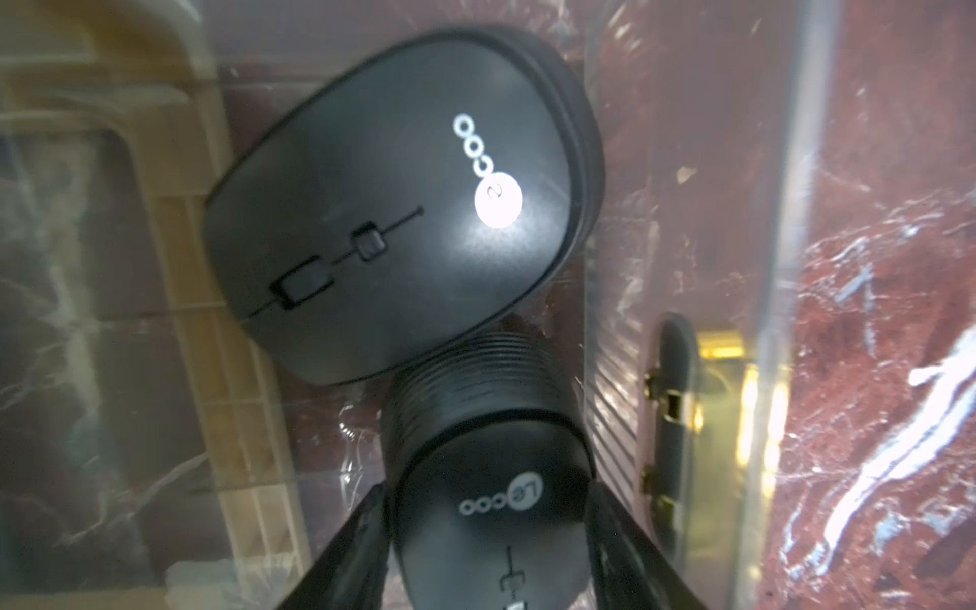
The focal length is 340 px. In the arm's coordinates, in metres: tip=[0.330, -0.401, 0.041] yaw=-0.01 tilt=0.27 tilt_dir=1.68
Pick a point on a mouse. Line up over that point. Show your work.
Mouse: at (354, 191)
Where the gripper would land: (487, 496)
Offset right in the image ≈ -0.024 m
Offset up in the image ≈ 0.076 m
Image right, in the arm's axes = (cos(yaw), sin(yaw)) = (cos(-0.01), sin(-0.01)) = (1.000, -0.010)
Image up, in the arm's axes = (-sin(yaw), cos(yaw)) = (0.010, 1.000)
Move = offset right · image right + offset up · image up = -0.024 · (1.000, -0.010) + 0.076 · (0.010, 1.000) = (-0.023, 0.076) m
Goal = tip + move = (0.330, -0.401) + (-0.023, 0.076) = (0.307, -0.325) m
Length of the move = √((-0.023)² + 0.076²) = 0.079 m
Lined up before the move (within 0.02 m)? 0.079 ≥ 0.02, so no
